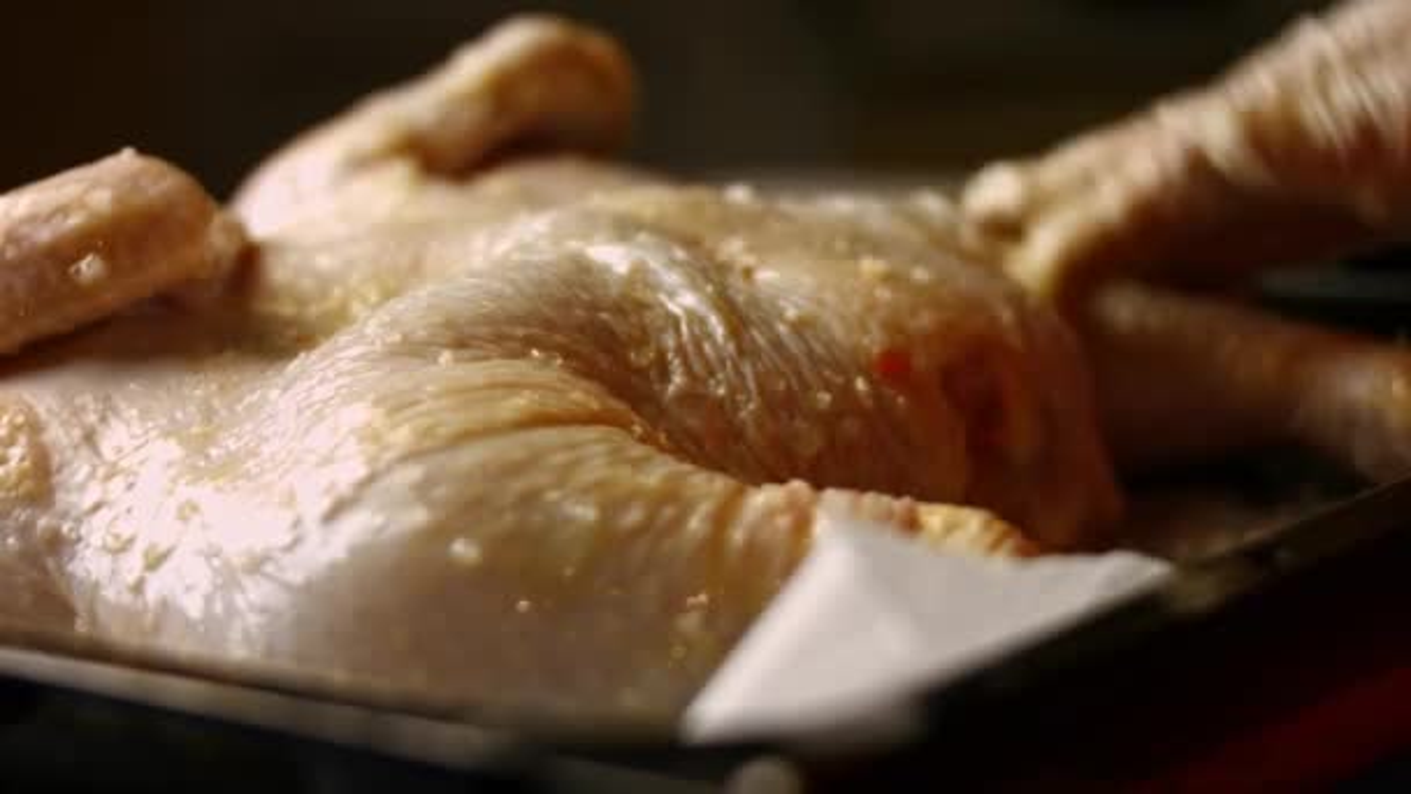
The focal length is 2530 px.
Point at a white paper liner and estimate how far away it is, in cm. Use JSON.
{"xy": [894, 628], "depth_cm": 50.3}
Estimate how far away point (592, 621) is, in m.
0.614
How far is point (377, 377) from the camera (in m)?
0.671
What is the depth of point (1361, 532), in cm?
59.8
